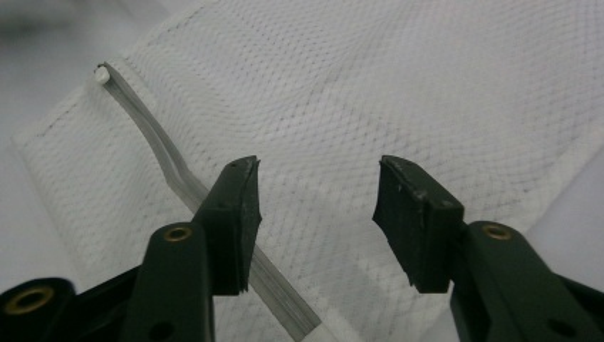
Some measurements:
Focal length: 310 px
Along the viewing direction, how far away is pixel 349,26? About 23.2cm.
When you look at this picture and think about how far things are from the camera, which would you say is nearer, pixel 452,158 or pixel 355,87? Pixel 452,158.
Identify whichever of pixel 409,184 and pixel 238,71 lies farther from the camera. Pixel 238,71.
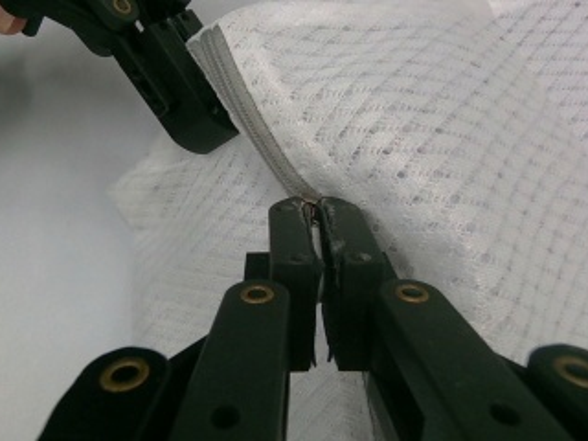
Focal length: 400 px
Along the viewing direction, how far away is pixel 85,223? About 17.4cm.
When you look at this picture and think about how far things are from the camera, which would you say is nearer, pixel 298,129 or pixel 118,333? Pixel 298,129.
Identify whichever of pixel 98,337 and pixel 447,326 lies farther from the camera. Pixel 98,337.
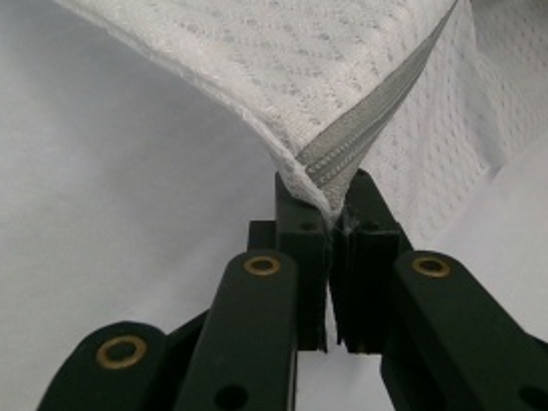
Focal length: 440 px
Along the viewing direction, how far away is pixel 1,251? About 10.9cm.
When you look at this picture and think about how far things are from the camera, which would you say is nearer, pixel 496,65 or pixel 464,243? Pixel 464,243.
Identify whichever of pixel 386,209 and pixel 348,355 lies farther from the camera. Pixel 348,355.
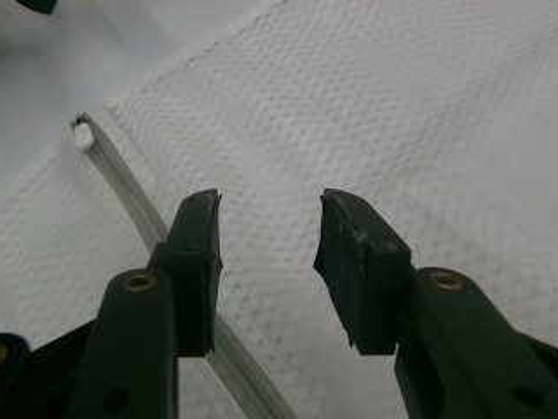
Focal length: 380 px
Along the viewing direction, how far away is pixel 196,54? About 23.3cm.
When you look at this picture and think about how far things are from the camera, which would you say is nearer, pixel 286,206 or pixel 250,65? Pixel 286,206.
